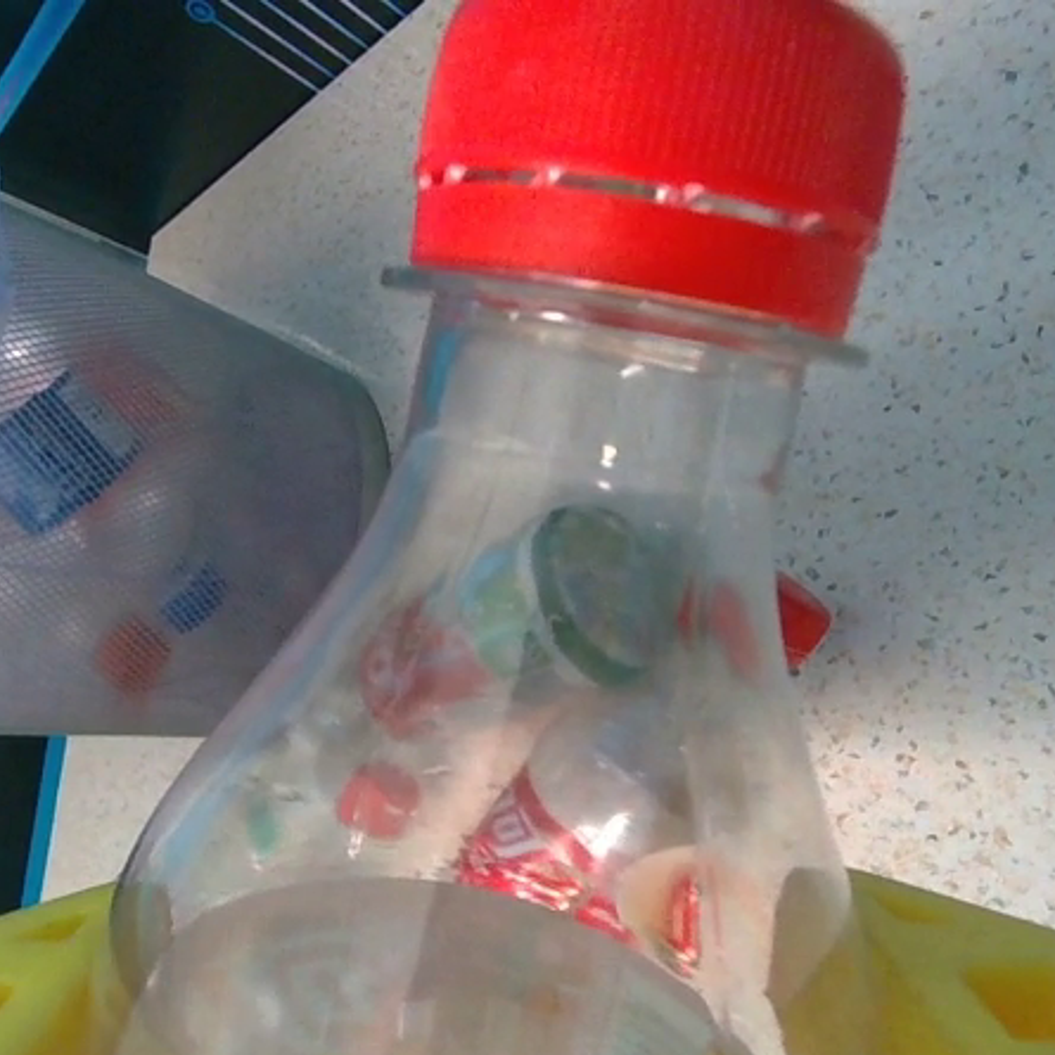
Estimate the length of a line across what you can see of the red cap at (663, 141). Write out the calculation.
Actual size ≈ 3.3 cm
Opposite edges: (427, 101), (892, 181)
Size in pixels = √((892 − 427)² + (181 − 101)²) = 472 px
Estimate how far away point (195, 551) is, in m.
0.38
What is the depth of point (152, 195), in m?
0.75
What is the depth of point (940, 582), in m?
0.25
